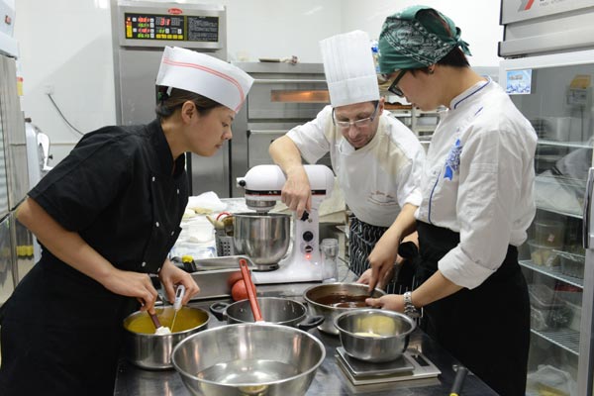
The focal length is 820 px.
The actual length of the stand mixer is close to 38 centimetres.
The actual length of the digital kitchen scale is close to 24 centimetres.
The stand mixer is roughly 23 centimetres across.
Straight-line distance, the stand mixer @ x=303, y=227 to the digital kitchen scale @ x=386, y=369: 82 centimetres.
